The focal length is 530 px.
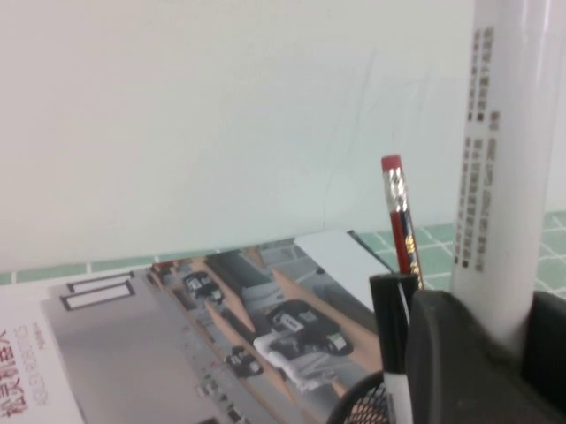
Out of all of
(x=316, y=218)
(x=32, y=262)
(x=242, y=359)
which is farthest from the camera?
(x=316, y=218)

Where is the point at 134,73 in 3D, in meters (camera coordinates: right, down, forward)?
(-0.090, -0.091, 0.338)

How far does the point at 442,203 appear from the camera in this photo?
509 millimetres

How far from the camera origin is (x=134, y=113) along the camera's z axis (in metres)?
0.352

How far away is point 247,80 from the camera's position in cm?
37.0

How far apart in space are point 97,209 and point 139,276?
0.055 meters

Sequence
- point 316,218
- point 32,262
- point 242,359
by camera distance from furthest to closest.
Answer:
point 316,218 → point 32,262 → point 242,359

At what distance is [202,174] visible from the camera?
1.295 ft

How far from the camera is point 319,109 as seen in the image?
404mm

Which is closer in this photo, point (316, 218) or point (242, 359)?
point (242, 359)

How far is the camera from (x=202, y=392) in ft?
0.935

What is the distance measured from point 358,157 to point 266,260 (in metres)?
0.116

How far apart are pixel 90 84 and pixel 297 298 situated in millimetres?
194

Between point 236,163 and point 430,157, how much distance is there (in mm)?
181

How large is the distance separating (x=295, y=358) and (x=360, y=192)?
0.190 meters

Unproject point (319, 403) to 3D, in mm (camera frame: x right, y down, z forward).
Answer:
(23, 100, 291)

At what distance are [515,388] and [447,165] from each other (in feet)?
1.431

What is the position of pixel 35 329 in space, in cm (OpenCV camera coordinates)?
(-14.3, 6.5, 31.9)

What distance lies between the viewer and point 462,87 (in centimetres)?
44.8

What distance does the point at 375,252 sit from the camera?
0.458m

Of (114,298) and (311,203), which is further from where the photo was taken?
(311,203)

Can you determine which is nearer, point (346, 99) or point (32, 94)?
point (32, 94)

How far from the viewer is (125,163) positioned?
0.367 meters
